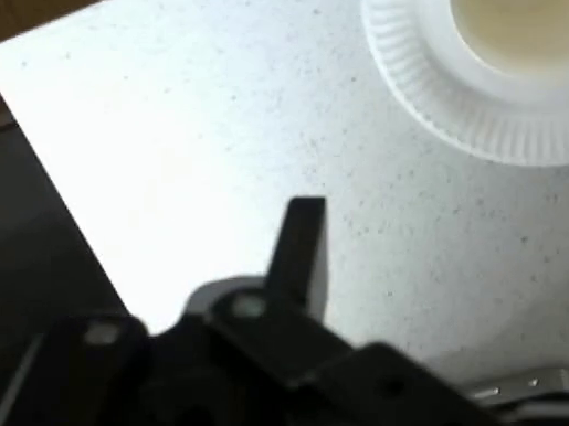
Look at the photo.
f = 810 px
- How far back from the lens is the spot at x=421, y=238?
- ~57.7 centimeters.
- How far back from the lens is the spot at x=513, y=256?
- ~57.1 centimeters.
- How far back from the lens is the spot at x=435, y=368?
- ~62.5 centimeters.
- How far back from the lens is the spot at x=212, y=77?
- ~54.9 centimeters.
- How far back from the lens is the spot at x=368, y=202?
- ~57.2 centimeters.
